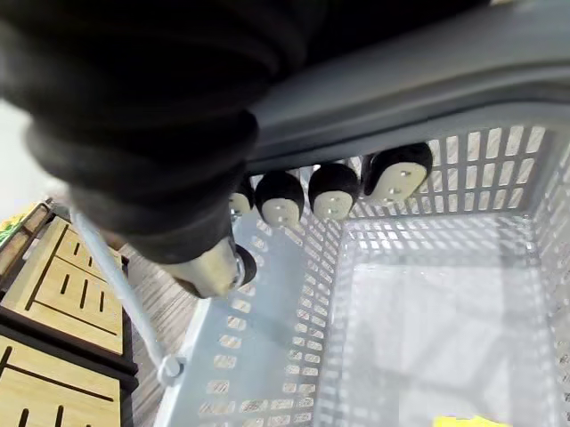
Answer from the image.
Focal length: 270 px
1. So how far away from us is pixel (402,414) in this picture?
10.5 inches
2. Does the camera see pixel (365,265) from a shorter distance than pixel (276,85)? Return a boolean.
false
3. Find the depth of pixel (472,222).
12.1 inches
